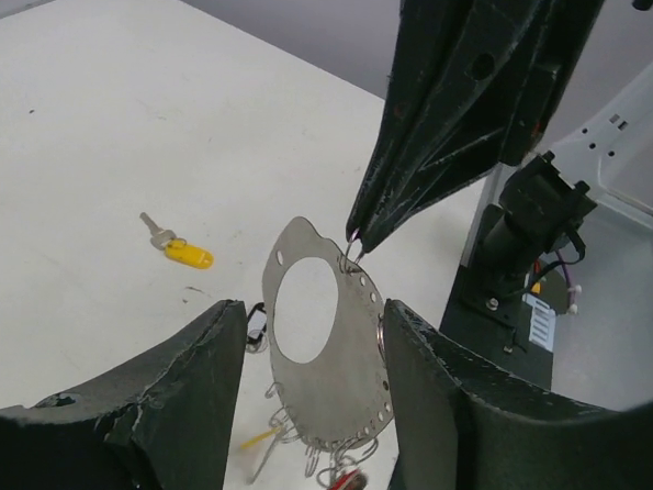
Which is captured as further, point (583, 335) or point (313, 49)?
point (313, 49)

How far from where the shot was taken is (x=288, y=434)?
39.0 cm

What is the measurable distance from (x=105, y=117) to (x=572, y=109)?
26.76 inches

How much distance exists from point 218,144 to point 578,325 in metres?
0.497

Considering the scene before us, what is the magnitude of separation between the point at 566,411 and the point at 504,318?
512mm

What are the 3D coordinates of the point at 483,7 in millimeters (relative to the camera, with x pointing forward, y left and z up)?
(163, -53, 80)

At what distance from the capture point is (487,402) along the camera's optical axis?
0.071m

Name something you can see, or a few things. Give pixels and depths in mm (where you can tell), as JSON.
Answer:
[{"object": "yellow-tagged key", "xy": [179, 251], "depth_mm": 472}, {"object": "keyring", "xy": [339, 391]}]

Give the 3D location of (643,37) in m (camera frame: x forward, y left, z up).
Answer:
(0.659, -0.434, 0.283)

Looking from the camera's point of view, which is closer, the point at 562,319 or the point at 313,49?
the point at 562,319

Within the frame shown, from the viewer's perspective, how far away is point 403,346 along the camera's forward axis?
11.6cm

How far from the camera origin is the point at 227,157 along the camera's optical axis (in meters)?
0.586

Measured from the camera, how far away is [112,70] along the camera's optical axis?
63.4cm

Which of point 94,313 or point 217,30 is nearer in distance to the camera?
point 94,313

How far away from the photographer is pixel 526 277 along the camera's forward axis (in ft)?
1.938

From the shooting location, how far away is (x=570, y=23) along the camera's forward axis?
0.180 m

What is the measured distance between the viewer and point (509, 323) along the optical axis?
21.31 inches

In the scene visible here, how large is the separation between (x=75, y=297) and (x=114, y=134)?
229 millimetres
